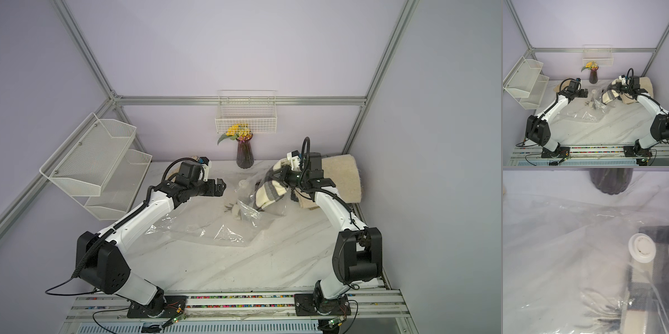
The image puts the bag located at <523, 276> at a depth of 303 millimeters.
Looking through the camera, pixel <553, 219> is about 351 millimeters away.
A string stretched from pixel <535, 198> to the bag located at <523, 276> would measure 161 millimeters.
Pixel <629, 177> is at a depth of 349 millimeters.
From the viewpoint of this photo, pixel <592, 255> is 323 millimeters away.
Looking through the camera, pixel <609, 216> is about 361 millimeters away.
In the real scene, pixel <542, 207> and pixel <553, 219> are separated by 34 millimeters, point to point.
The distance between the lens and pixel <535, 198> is 368 millimeters.
